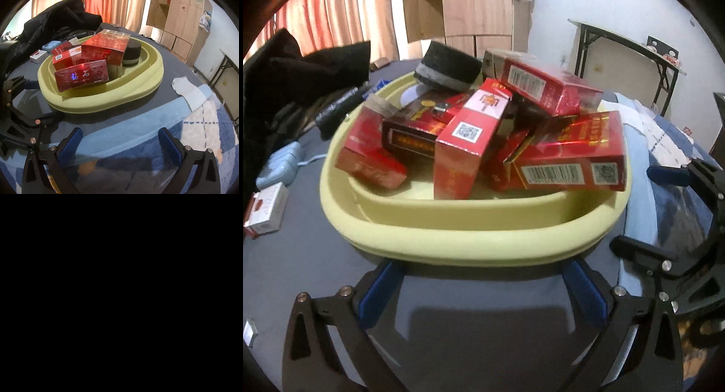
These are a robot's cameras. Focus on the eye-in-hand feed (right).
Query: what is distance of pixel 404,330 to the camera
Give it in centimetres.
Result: 8 cm.
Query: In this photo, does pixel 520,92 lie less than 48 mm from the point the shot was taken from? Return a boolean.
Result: False
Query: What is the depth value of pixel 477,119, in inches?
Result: 4 in.
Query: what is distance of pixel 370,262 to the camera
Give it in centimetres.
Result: 10 cm.
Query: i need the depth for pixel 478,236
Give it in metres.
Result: 0.07 m.
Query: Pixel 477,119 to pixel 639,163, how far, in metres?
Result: 0.18 m.
